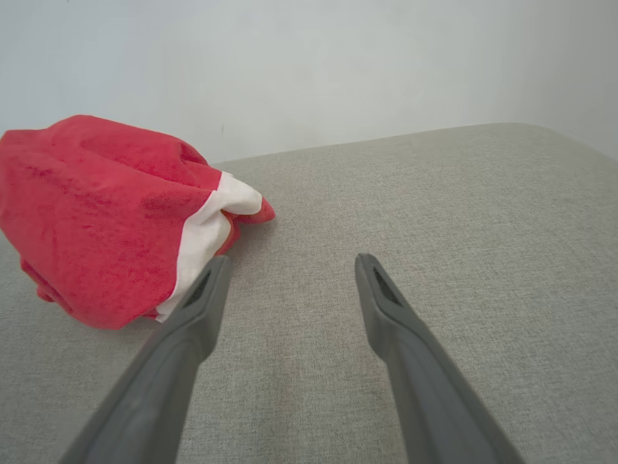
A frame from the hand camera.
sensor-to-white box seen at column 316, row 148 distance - not in the image
